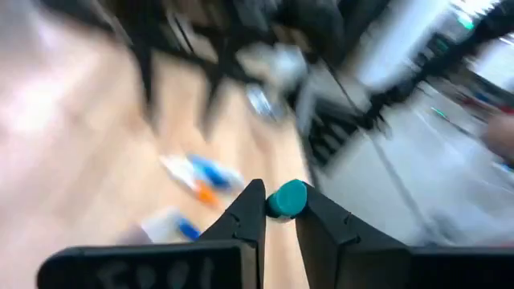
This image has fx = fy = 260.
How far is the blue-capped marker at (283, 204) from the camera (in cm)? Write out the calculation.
True span: about 1.5 cm
Opposite edges: (270, 216), (305, 186)
Apparent span = sqrt((305 - 270)^2 + (216 - 186)^2) = 46 px
Distance from the camera = focal length * true span / apparent span = 260 * 1.5 / 46 = 8.5 cm
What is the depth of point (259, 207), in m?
0.080
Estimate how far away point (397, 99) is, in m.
0.675
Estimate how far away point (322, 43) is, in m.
0.178
